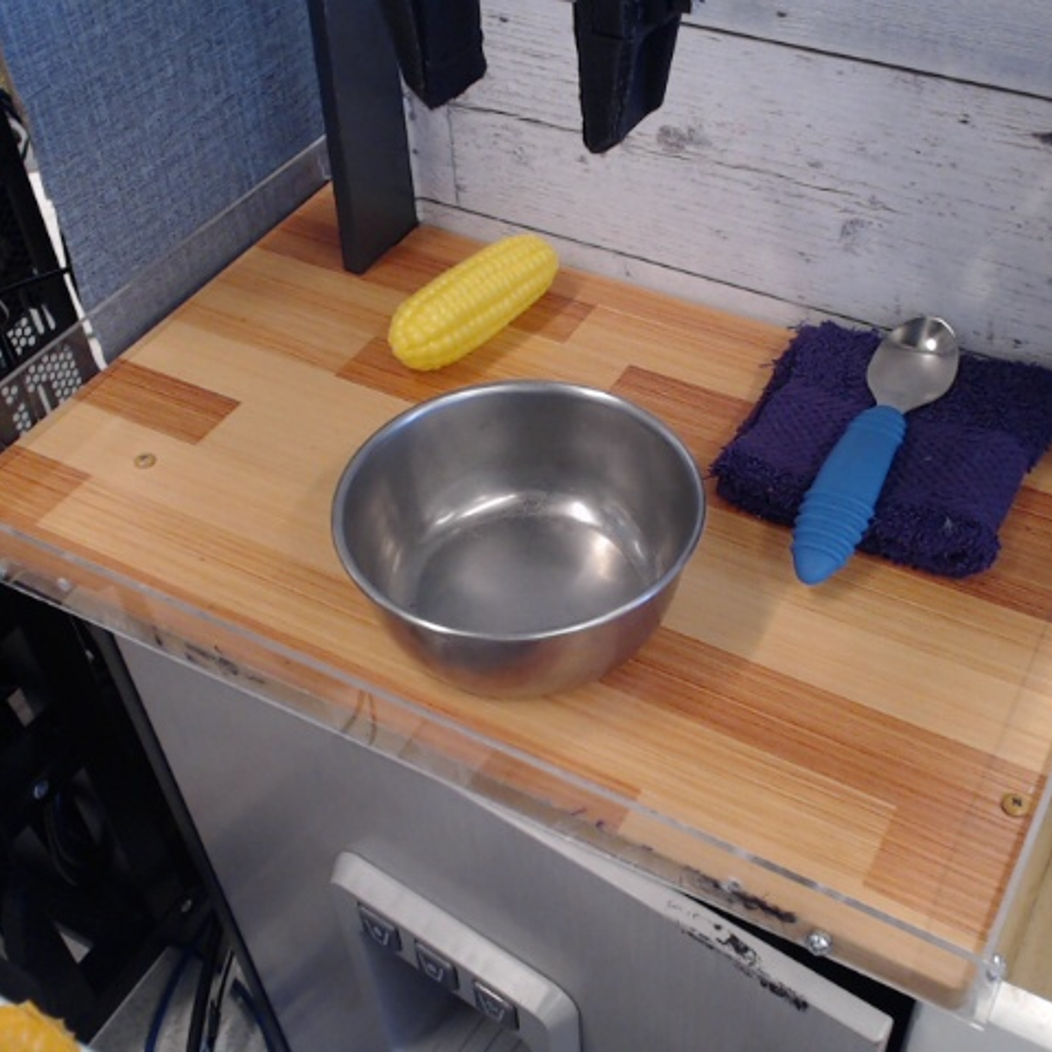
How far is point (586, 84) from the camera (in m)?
0.332
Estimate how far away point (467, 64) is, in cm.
37.7
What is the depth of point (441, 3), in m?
0.358
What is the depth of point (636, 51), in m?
0.322
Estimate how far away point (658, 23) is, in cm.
32.6
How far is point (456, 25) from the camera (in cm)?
36.7
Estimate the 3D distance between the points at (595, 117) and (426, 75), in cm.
5.6
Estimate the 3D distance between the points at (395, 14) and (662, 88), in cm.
7.4
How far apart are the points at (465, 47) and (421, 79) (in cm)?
1.9
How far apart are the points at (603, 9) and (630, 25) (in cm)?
0.7
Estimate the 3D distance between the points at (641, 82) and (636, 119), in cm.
1.0
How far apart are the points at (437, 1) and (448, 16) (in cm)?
0.7
